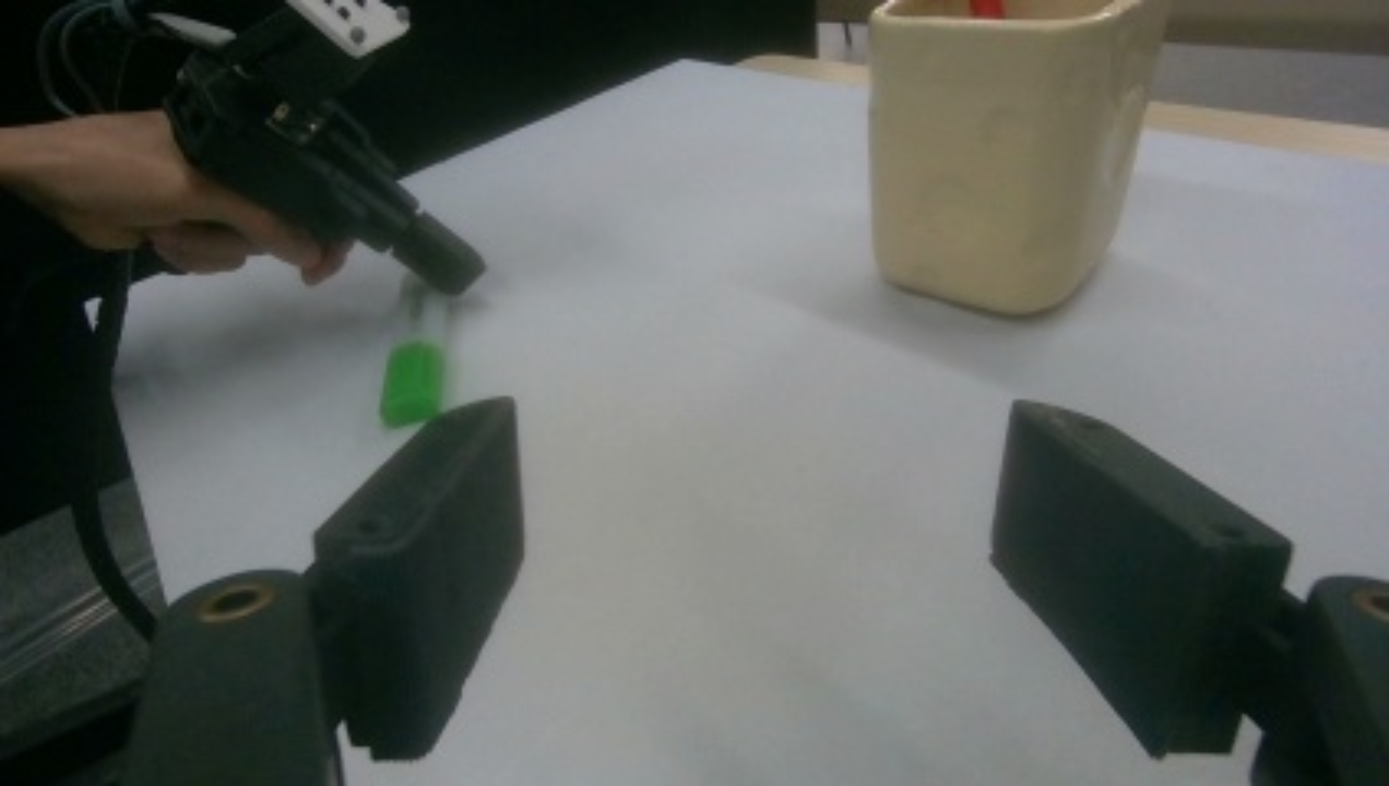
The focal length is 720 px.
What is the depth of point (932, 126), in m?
0.25
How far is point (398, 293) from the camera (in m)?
0.39
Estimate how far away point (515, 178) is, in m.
0.49
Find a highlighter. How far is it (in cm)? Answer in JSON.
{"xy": [411, 391], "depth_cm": 29.4}
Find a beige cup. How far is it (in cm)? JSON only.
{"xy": [1010, 96], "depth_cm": 23.0}
